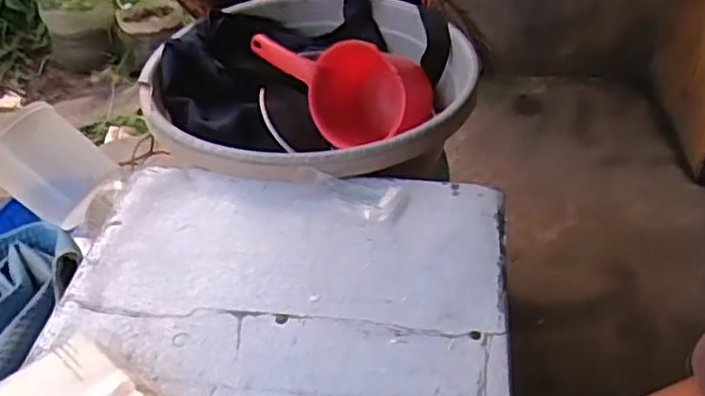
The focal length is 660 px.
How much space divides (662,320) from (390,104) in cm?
107.6

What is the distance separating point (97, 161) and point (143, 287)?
0.43 meters

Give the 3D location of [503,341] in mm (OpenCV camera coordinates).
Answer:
(132, 126, 571)

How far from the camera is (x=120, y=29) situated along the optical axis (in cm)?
223.7

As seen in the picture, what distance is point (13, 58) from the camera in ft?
7.57

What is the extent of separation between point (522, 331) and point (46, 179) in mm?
1037

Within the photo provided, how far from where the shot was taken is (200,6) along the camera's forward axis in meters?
1.07

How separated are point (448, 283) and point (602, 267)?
119.7 centimetres

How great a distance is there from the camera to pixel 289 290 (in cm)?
61.4

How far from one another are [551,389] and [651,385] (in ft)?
0.86

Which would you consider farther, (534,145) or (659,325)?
(534,145)

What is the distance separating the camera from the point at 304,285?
2.027 ft

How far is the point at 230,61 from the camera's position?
860 millimetres

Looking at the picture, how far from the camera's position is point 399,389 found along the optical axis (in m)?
0.54

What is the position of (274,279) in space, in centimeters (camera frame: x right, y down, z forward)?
(-7.2, 7.6, 62.4)

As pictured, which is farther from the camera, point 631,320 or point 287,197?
point 631,320

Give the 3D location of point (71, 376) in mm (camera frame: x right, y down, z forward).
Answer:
(-210, 134, 510)

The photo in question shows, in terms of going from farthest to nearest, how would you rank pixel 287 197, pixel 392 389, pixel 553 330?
pixel 553 330
pixel 287 197
pixel 392 389

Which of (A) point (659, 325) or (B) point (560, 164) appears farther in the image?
(B) point (560, 164)

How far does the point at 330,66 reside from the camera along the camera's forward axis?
2.789 ft

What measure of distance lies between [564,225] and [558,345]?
426 mm

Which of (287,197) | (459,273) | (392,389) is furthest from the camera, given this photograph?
(287,197)

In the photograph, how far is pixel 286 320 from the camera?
590 mm
